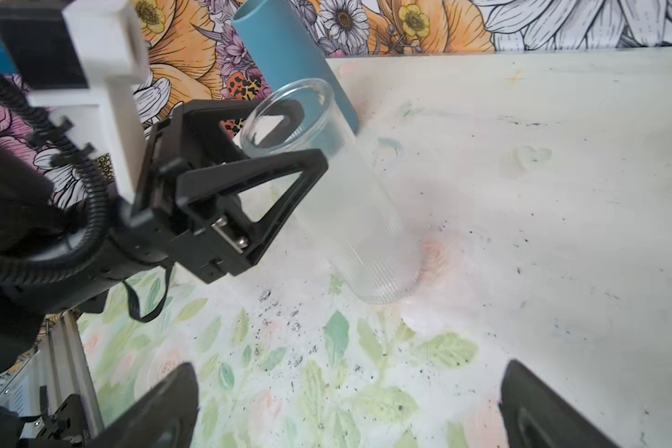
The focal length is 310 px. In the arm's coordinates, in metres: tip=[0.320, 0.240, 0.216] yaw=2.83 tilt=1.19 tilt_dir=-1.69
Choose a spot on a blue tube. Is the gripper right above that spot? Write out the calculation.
Blue tube: at (285, 52)
Where the gripper would land: (465, 434)
Gap right in the image: about -0.112 m
Gap up in the image: about 0.362 m
Image right, in the arm's axes = (cos(yaw), sin(yaw)) = (cos(2.83), sin(2.83)) = (-0.952, 0.307)
Image up, in the arm's axes = (-sin(yaw), cos(yaw)) = (-0.307, -0.952)
Move = gap right * image right + gap up * image up = -0.112 * (-0.952, 0.307) + 0.362 * (-0.307, -0.952) = (-0.005, -0.379) m
New position = tip + move = (0.320, 0.240) + (-0.005, -0.379) = (0.315, -0.139) m
Length of the move = sqrt((-0.005)^2 + (-0.379)^2) = 0.379 m
Lined up (within 0.02 m)? 0.379 >= 0.02, so no
